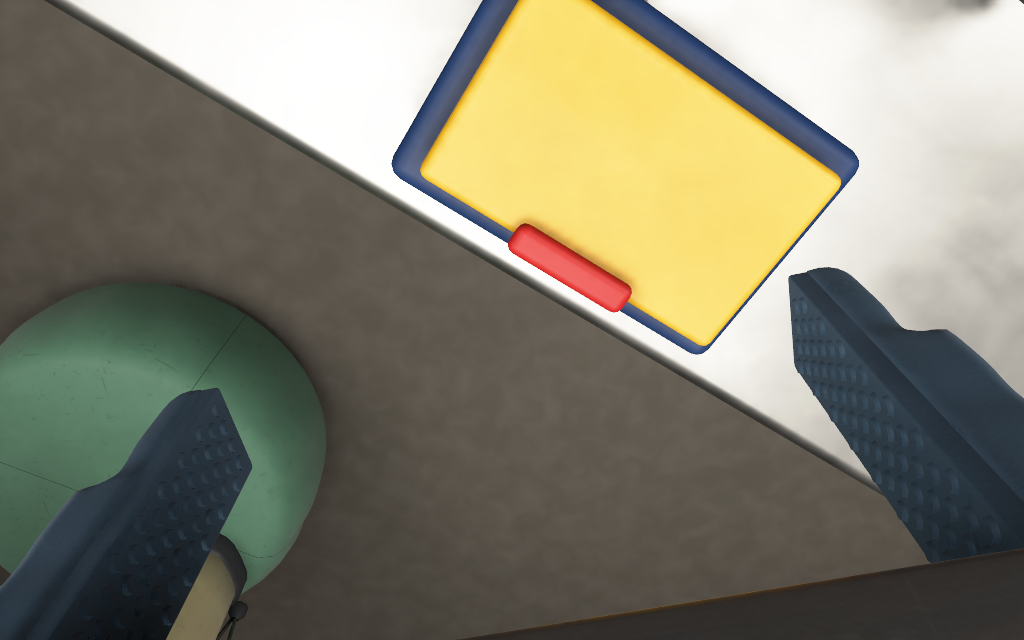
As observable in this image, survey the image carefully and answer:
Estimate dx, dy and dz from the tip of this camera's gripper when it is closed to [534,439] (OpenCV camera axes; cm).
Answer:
(4.0, 19.5, 118.5)

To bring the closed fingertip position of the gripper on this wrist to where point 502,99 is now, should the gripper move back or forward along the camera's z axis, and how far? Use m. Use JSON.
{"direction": "forward", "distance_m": 0.057}

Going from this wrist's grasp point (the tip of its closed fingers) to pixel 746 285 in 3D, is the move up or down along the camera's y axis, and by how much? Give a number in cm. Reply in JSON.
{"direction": "up", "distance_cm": 2.1}

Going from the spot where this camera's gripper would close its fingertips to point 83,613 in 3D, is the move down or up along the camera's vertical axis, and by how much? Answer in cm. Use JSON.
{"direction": "down", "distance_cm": 2.8}

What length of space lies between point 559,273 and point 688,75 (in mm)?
64

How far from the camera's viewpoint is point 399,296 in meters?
1.223

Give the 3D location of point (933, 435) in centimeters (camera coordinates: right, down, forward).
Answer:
(5.1, 1.4, 9.5)

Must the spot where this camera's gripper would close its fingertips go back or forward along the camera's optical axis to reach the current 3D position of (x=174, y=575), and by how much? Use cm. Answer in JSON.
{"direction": "back", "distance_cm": 2.7}

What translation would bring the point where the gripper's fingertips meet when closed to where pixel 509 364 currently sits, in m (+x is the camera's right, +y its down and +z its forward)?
(-0.003, 0.062, 1.122)

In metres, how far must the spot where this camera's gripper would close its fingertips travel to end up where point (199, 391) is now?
0.060

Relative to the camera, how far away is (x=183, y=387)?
105.2 cm

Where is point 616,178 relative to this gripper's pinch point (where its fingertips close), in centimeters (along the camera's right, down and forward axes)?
(3.1, -5.1, 6.6)

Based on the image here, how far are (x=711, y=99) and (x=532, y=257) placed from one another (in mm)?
65

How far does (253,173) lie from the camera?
1.139 meters

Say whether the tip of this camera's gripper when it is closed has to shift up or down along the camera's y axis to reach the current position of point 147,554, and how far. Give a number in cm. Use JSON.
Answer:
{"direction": "down", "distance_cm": 2.5}

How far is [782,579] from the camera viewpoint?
1.472 m

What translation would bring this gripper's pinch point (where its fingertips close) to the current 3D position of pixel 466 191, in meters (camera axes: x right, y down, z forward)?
(-0.011, -0.047, 0.067)

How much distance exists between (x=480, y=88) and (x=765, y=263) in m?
0.097

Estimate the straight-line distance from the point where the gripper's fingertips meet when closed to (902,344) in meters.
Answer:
0.071

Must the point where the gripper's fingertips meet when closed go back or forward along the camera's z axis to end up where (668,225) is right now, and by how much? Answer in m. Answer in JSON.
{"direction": "forward", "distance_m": 0.072}
